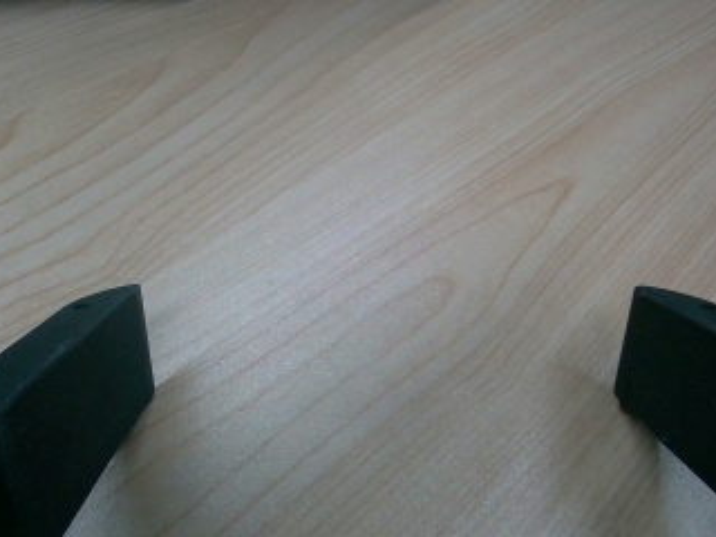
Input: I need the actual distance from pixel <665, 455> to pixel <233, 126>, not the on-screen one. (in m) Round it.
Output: Best guess: 0.13 meters.
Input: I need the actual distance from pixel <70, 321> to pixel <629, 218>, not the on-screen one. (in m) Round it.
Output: Best guess: 0.13 meters.
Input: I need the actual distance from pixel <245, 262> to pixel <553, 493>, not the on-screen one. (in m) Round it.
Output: Best guess: 0.08 meters.
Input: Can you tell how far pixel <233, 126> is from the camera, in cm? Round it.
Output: Maybe 14 centimeters.
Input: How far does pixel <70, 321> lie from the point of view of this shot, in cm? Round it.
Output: About 7 centimeters from the camera.
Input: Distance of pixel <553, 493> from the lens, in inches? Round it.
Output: I'd say 3 inches.
